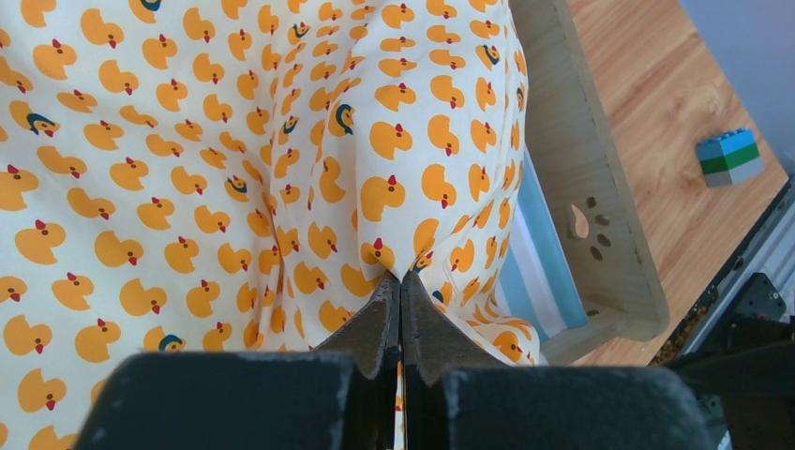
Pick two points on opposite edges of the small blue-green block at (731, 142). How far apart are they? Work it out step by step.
True size: about 7.1 cm
Edges: (698, 154), (752, 135)
Size in the image = sqrt((752 - 698)^2 + (154 - 135)^2) = 57 px
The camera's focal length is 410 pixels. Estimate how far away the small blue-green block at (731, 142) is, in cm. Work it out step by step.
Distance from the camera = focal length * true size / size in the image = 410 * 7.1 / 57 = 51.1 cm
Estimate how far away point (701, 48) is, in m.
0.550
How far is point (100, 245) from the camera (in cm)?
16.1
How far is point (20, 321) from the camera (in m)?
0.155
